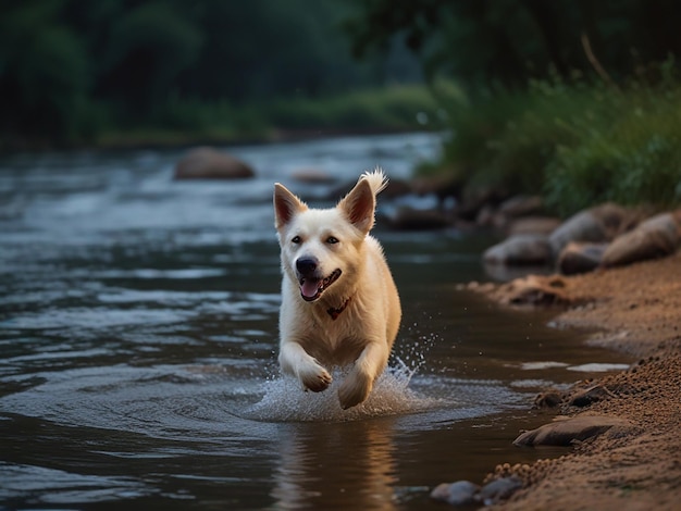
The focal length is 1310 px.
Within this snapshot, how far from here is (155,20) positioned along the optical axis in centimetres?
7662

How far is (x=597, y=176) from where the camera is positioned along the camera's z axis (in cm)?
1775

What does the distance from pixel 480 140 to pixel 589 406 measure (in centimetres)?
1809

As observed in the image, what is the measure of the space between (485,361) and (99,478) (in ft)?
13.4

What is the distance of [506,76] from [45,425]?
2373 cm

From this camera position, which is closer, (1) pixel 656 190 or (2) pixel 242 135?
(1) pixel 656 190

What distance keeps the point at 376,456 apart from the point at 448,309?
18.9 feet

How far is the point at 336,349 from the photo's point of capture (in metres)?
8.27

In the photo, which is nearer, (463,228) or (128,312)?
(128,312)

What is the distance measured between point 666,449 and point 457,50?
84.7 feet

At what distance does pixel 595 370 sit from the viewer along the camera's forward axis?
9.17 metres

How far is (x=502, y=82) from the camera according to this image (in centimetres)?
3020

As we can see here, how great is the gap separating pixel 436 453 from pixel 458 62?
2531 centimetres

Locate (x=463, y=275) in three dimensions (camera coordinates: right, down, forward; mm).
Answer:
(1435, 234, 15203)

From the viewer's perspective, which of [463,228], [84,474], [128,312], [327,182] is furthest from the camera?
[327,182]

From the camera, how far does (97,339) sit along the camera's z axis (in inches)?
445

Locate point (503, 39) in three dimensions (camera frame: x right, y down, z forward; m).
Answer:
(3.78, -5.01, 30.36)

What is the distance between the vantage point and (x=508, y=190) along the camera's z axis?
23.0m

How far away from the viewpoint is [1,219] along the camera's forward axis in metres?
25.8

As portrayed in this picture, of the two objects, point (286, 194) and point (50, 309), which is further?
point (50, 309)

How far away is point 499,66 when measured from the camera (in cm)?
3061

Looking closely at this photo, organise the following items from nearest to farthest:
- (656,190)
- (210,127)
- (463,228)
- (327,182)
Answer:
(656,190) → (463,228) → (327,182) → (210,127)

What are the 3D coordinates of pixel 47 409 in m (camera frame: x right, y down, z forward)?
(-1.87, 0.98, 8.36)
